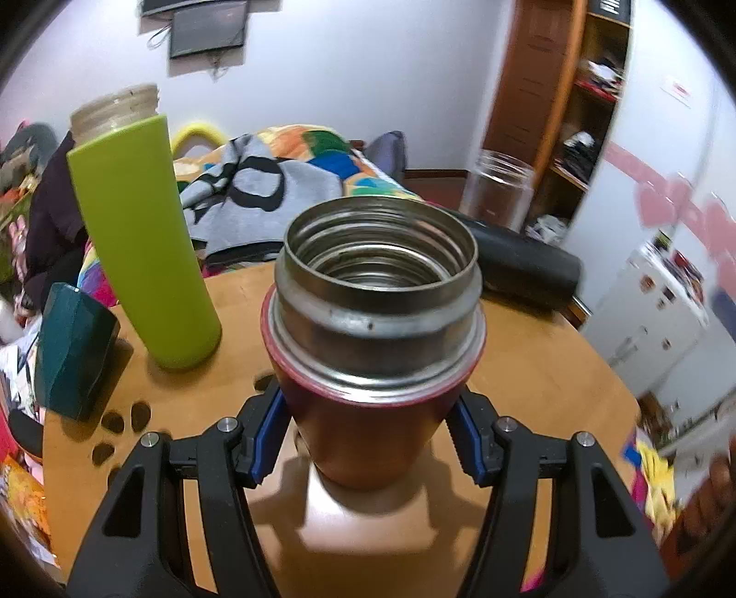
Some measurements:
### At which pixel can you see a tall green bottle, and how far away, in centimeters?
[143, 239], 10.9 centimeters

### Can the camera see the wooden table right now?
yes

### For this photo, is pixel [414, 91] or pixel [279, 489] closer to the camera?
Pretty sure it's pixel [279, 489].

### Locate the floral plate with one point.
I don't see the floral plate anywhere in the frame.

